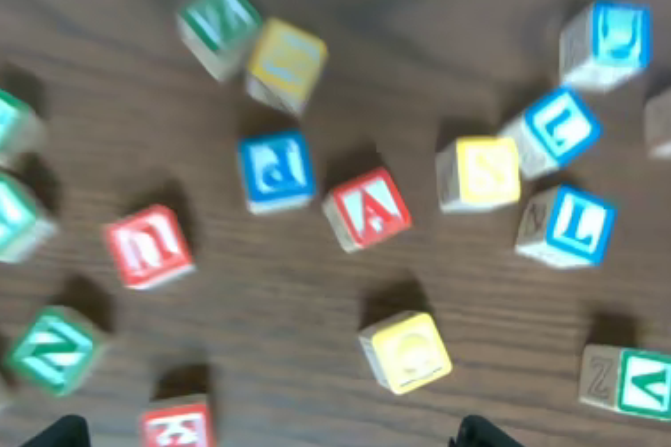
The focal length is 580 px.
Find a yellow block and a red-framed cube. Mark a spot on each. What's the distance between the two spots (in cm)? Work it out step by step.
Yellow block: pixel (407, 343), depth ≈ 26.5 cm
Red-framed cube: pixel (146, 242), depth ≈ 26.2 cm
Offset across the image ≈ 12.8 cm
Depth offset = 26.5 − 26.2 = 0.3 cm
Straight-line distance = √(offset across the image² + depth offset²) = √(12.8² + 0.3²) = 12.8 cm
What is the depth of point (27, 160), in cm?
29.2
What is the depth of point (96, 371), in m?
0.283
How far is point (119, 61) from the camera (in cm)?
30.1
